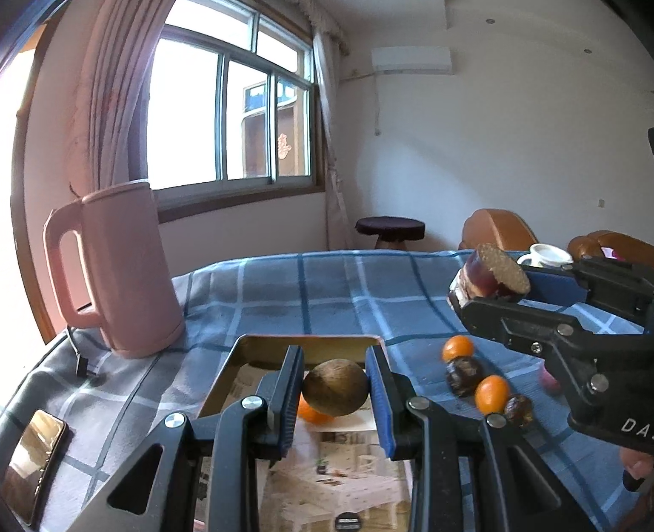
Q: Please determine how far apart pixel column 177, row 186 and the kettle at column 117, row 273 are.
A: 1.04 m.
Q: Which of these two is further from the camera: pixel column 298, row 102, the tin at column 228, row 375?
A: Pixel column 298, row 102.
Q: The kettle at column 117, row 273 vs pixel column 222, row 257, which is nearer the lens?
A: The kettle at column 117, row 273.
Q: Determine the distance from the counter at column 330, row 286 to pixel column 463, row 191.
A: 2.35 m.
